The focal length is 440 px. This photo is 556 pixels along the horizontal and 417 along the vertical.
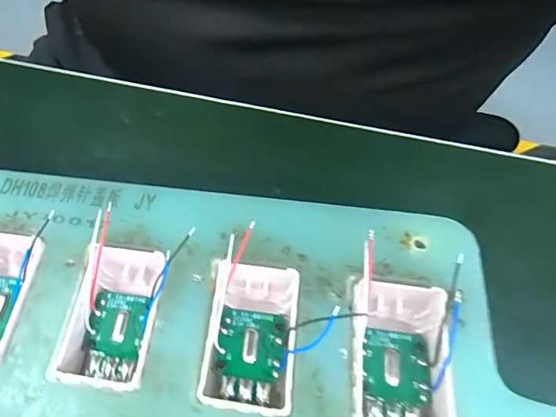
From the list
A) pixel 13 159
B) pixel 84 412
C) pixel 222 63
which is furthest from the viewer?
pixel 222 63

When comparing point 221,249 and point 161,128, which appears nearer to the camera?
point 221,249

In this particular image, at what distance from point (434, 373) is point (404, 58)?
6.38 inches

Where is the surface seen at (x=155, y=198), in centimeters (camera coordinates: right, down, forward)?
(-3.3, -0.3, 11.3)

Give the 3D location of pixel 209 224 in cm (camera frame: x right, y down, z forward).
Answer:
(-1.8, 0.4, 11.1)

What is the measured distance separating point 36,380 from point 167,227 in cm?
4.5

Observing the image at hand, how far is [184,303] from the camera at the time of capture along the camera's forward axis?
0.101 m

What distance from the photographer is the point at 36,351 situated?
9.3 centimetres

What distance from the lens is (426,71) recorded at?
22.9 centimetres

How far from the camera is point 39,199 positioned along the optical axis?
4.36 inches

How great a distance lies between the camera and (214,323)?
0.101 m

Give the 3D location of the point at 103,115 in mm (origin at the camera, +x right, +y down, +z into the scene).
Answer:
(-69, -37, 164)

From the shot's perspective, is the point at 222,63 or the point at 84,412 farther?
the point at 222,63

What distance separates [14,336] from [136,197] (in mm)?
44

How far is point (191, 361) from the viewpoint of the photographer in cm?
9.6

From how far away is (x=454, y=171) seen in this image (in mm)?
164

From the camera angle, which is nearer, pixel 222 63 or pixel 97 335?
pixel 97 335

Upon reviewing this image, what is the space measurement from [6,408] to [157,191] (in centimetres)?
6.0

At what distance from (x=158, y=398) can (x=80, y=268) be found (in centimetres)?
3.6

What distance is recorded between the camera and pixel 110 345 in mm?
102

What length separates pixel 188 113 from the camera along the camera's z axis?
6.62 inches

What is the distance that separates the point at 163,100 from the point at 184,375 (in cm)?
11.2

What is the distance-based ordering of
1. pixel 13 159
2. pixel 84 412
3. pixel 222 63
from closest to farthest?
pixel 84 412 < pixel 13 159 < pixel 222 63
